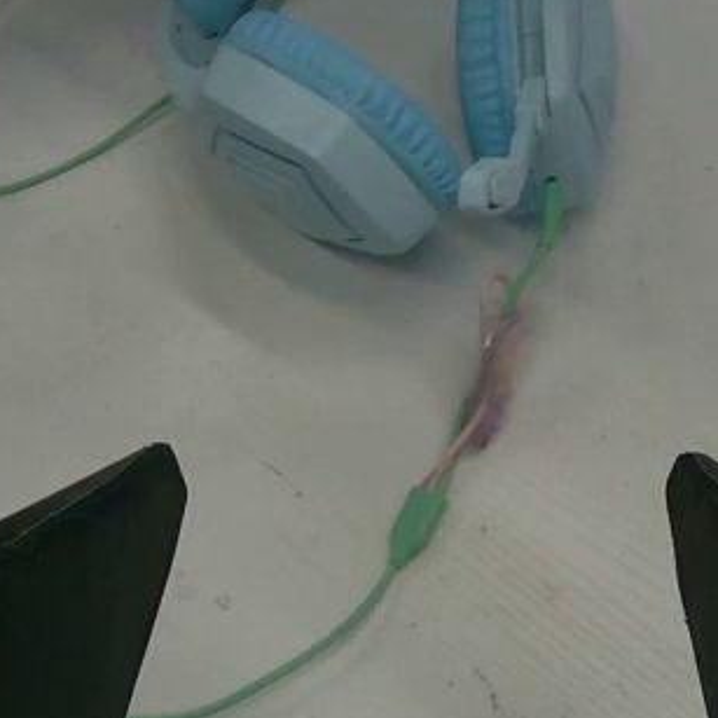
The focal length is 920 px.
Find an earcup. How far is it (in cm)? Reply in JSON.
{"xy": [281, 43], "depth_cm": 31.3}
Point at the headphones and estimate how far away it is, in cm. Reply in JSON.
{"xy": [337, 150], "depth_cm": 30.8}
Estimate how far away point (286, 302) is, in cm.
38.6
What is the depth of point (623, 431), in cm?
35.5
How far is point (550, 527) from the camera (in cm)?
34.3
